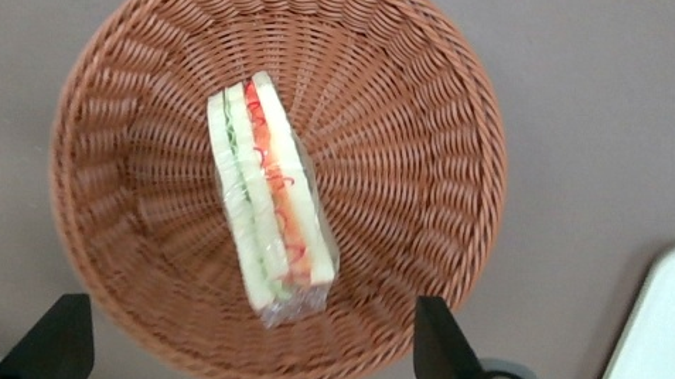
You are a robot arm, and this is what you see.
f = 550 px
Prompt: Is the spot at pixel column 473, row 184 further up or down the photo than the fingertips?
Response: up

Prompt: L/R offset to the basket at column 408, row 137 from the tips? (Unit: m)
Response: right: 0.092 m

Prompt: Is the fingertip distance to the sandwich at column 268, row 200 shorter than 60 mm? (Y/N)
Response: N

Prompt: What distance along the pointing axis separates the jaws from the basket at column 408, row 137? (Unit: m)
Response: 0.230 m

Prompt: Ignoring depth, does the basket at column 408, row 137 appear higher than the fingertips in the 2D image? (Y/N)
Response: Y

